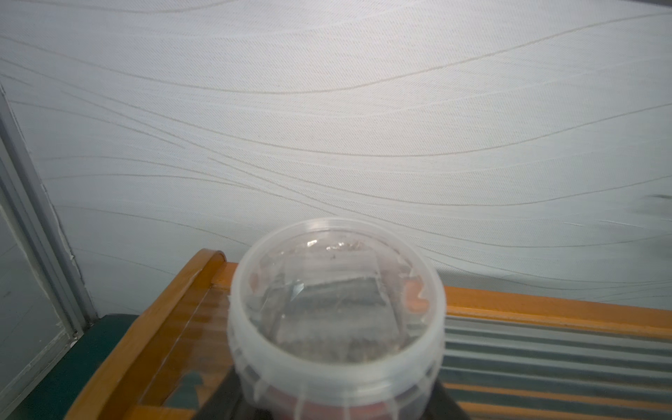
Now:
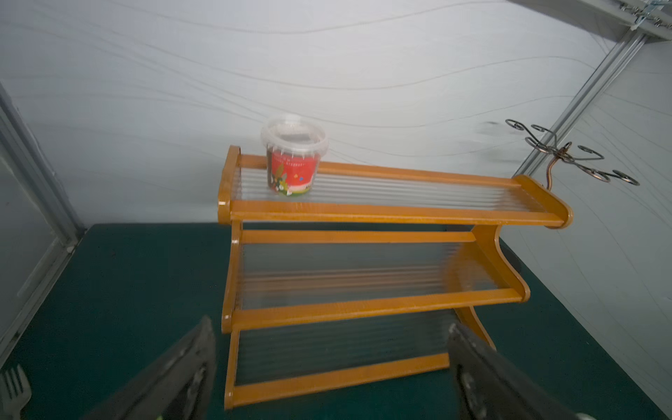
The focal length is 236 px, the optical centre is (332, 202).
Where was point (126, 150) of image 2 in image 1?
[144, 233]
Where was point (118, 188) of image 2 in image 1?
[134, 275]
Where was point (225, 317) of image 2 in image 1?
out of view
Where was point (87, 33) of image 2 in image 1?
[113, 111]
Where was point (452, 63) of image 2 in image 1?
[581, 111]
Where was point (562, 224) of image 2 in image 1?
out of view
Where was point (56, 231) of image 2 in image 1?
[60, 324]
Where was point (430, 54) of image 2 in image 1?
[542, 100]
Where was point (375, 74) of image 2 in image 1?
[454, 133]
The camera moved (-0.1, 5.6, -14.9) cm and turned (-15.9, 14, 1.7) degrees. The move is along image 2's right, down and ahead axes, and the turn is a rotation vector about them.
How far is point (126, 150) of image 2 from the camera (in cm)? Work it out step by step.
Same point in image 1: (144, 233)
Lens distortion: small
With the camera's turn undone = (144, 233) rotated by (15.9, -14, -1.7) degrees = (25, 174)
Disparity in x = 25 - 126 = -101 px
Pixels from centre = 25 - 332 = -307 px
Depth = (focal length · move right - pixels from centre · move ahead) / disparity = (236 · (-0.1) - (-307) · (-14.9)) / (-101) = (-23.6 - 4574.3) / (-101) = -4597.9 / (-101) = 45.5 cm
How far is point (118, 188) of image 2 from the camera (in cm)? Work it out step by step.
Same point in image 1: (134, 275)
Lens distortion: small
With the camera's turn undone = (134, 275) rotated by (15.9, -14, -1.7) degrees = (28, 226)
Disparity in x = 28 - 118 = -90 px
Pixels from centre = 28 - 332 = -304 px
Depth = (focal length · move right - pixels from centre · move ahead) / disparity = (236 · (-0.1) - (-304) · (-14.9)) / (-90) = (-23.6 - 4529.6) / (-90) = -4553.2 / (-90) = 50.6 cm
